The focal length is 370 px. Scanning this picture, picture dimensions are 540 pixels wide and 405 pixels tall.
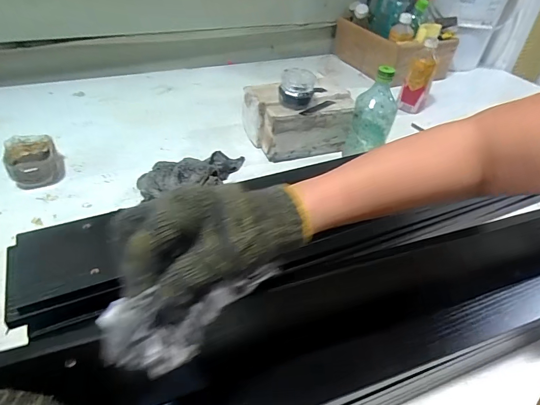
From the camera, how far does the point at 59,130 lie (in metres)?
0.78

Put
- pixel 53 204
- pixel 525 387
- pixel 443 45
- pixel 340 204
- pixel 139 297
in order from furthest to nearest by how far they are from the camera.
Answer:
pixel 443 45 > pixel 53 204 > pixel 525 387 > pixel 340 204 > pixel 139 297

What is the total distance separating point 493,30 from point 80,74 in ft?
4.28

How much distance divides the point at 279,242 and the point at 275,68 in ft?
3.52

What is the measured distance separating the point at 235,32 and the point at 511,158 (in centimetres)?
105.3

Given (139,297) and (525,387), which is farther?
(525,387)

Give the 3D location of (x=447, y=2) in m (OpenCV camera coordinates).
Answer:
(0.541, -0.608, 1.118)

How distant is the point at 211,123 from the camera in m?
0.88

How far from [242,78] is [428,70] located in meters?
0.53

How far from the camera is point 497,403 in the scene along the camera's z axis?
1.375 ft

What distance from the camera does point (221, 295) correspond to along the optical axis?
249 millimetres

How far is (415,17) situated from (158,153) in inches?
33.80

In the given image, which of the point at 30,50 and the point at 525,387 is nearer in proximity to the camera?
the point at 525,387

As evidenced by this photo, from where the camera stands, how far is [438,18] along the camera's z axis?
1135 millimetres

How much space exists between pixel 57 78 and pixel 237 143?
1.973ft

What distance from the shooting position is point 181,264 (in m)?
0.24

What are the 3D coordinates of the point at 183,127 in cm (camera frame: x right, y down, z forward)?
(-20.0, -17.4, 85.2)

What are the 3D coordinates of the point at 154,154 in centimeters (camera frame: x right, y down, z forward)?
(-23.9, -10.0, 75.8)

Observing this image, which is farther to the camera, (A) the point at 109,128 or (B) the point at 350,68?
(B) the point at 350,68

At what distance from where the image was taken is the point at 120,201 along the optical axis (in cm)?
63.5

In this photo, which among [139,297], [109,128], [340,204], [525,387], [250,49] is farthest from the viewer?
[250,49]

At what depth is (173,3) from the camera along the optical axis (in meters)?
1.06

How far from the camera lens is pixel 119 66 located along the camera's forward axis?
109.3 centimetres
